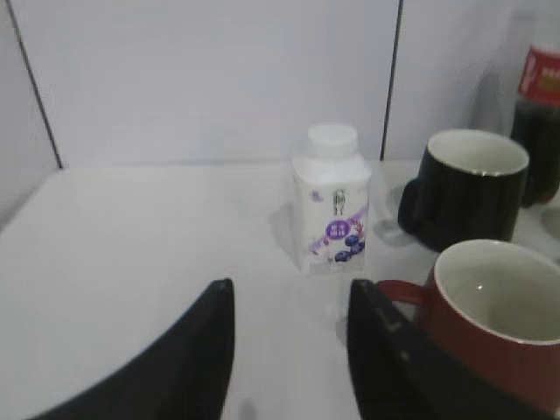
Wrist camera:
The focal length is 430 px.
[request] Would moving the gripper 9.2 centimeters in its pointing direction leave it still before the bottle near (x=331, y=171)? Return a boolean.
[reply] True
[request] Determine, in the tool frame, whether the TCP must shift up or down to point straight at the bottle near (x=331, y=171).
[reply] Move down.
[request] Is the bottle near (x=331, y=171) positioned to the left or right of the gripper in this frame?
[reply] The answer is right.
